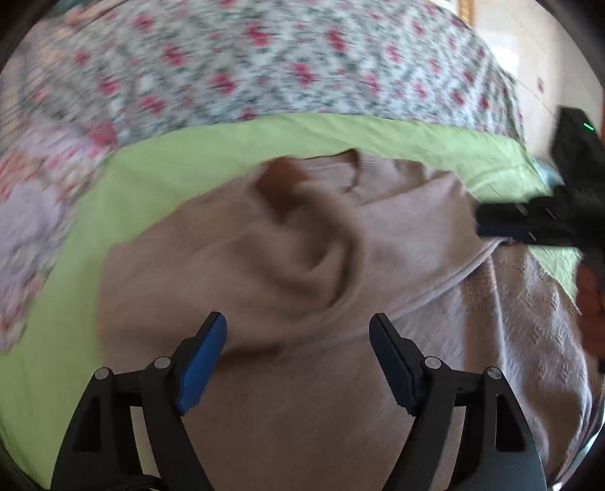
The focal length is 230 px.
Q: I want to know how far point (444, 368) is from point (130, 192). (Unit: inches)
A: 14.6 in
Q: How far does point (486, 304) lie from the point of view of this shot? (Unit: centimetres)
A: 17.3 cm
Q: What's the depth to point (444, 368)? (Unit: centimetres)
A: 6.4 cm
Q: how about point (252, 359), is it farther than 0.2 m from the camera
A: no
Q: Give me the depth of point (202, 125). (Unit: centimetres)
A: 33.5 cm
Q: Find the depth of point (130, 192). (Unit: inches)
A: 10.2 in
